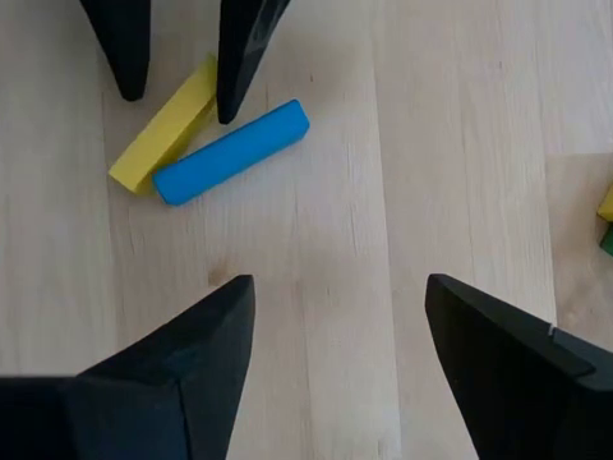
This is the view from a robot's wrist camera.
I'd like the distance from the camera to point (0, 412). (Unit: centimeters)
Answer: 3.4 centimeters.
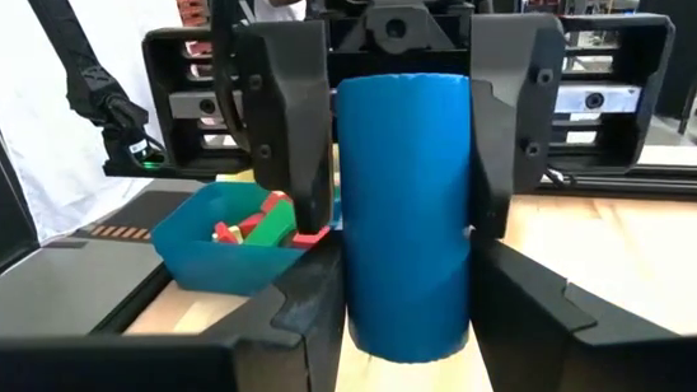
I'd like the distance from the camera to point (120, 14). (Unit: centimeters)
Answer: 234.3 centimeters.
